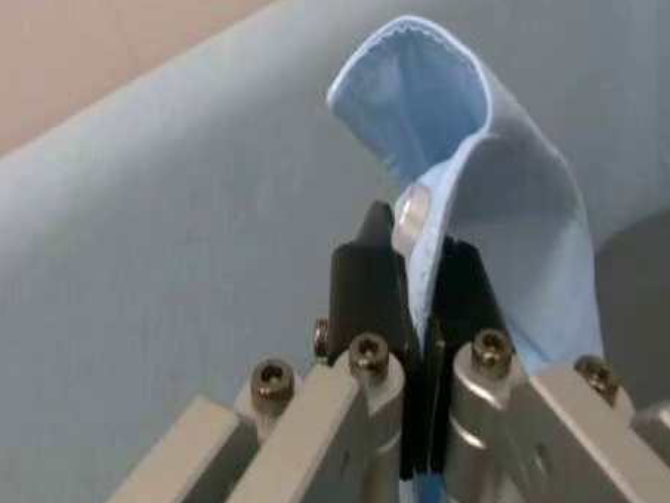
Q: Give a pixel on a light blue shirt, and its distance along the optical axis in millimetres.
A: (506, 196), 140 mm
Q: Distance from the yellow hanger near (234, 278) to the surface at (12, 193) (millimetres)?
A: not in the image
